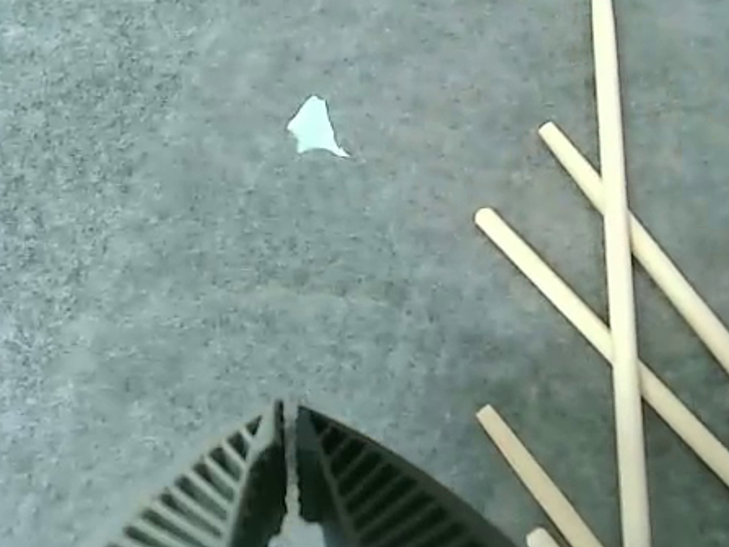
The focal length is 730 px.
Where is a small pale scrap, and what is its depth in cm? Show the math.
Pixel: (313, 127)
Endpoints: (295, 140), (331, 125)
Size in the image = sqrt((331 - 295)^2 + (140 - 125)^2) = 39 px
Actual size ≈ 1.0 cm
Distance = focal length * actual size / size in the image = 730 * 1.0 / 39 = 18.7 cm
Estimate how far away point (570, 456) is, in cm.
16.4
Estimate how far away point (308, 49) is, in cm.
20.1
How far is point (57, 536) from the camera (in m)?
0.178
